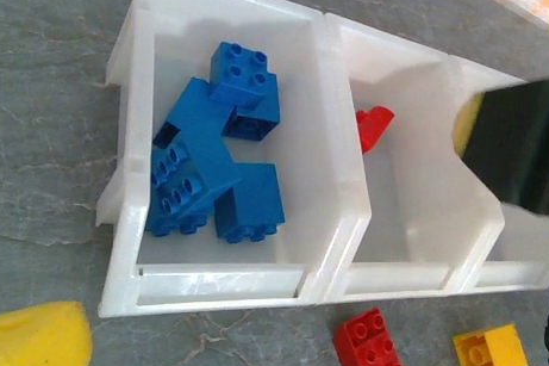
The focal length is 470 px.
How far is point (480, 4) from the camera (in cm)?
62.9
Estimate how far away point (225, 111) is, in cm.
29.2
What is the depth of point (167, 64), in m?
0.316
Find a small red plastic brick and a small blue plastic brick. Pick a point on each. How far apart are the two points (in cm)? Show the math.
Small red plastic brick: at (368, 358), depth ≈ 29.5 cm
Small blue plastic brick: at (249, 211), depth ≈ 27.3 cm
Difference in the image plane ≈ 12.0 cm
Depth difference = 29.5 - 27.3 = 2.2 cm
Distance = sqrt(difference in the image plane^2 + depth difference^2) = sqrt(12.0^2 + 2.2^2) = 12.2 cm
